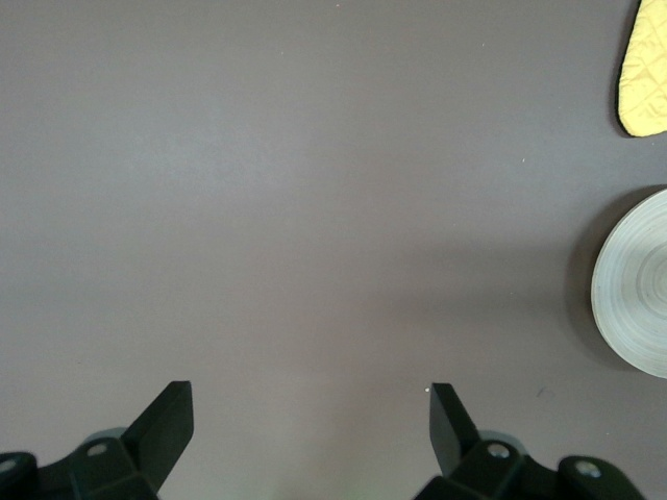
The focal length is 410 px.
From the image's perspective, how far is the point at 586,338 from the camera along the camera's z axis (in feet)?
2.136

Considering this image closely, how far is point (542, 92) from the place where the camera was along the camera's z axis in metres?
0.598

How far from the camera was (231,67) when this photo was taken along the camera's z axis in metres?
0.597

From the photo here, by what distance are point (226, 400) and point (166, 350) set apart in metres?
0.130

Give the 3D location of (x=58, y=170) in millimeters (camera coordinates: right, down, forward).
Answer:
(-431, -130, 620)

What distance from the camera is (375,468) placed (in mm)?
687

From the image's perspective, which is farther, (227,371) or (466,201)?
(227,371)

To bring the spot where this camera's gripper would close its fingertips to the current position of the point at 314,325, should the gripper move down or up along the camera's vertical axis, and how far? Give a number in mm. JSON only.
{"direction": "down", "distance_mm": 52}

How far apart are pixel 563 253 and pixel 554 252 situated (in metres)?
0.013

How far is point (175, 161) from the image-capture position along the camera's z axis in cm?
61.7

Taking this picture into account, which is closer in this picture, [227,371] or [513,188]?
[513,188]

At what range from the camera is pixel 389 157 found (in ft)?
2.011

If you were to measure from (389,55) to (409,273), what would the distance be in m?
0.328

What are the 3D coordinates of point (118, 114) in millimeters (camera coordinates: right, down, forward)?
(-331, -213, 608)

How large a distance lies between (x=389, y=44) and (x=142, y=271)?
1.691 ft

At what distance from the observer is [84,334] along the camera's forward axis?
65.8 cm

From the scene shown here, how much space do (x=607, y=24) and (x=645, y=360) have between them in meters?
0.510

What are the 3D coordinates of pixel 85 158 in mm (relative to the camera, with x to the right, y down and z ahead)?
(-387, -148, 618)

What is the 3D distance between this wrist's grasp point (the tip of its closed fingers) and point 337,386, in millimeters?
526

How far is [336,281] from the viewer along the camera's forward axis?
25.22 inches

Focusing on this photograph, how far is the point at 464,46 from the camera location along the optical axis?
590 mm

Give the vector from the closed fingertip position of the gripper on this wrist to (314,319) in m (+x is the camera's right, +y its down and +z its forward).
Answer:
(-0.026, 0.042, 0.486)

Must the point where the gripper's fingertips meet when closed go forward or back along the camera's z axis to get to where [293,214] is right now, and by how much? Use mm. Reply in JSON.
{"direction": "forward", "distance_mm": 462}

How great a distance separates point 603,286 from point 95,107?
2.693ft
